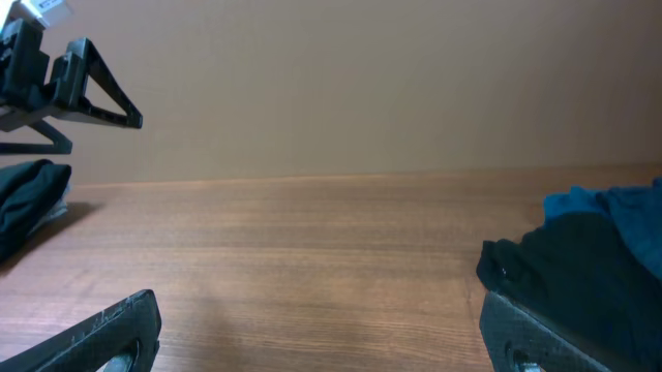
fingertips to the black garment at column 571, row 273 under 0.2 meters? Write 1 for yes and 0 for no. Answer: 0
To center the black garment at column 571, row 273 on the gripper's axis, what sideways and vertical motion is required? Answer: 0.229 meters right, then 0.136 meters down
